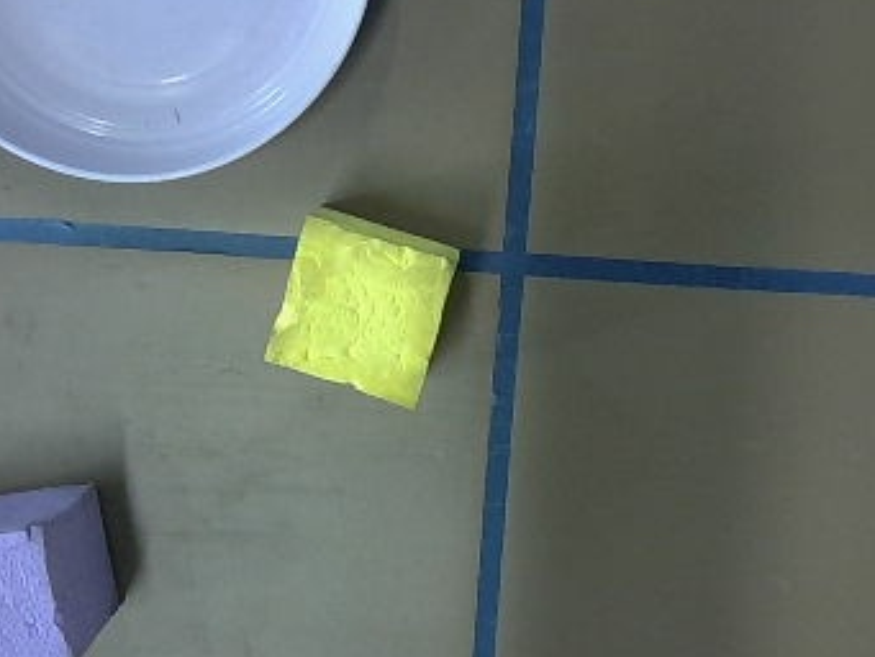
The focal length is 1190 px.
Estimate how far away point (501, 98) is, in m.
0.495
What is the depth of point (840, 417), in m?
0.512
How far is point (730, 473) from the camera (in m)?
0.515
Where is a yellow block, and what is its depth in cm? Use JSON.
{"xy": [357, 319], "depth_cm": 44.8}
